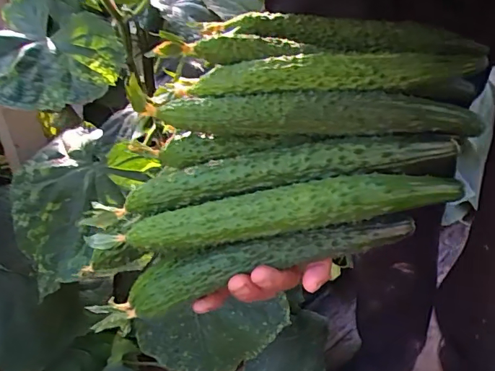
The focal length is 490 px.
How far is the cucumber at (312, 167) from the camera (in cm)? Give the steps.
Edges: (125, 200), (456, 140)
Actual size ≈ 26.1 cm
Apparent size = √((456 − 125)² + (200 − 140)²) = 336 px
Distance = focal length × actual size / apparent size = 490 × 26.1 / 336 = 38.1 cm
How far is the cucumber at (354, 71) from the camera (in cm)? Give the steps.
Edges: (200, 77), (485, 65)
Actual size ≈ 22.4 cm
Apparent size = √((485 − 200)² + (77 − 65)²) = 285 px
Distance = focal length × actual size / apparent size = 490 × 22.4 / 285 = 38.5 cm
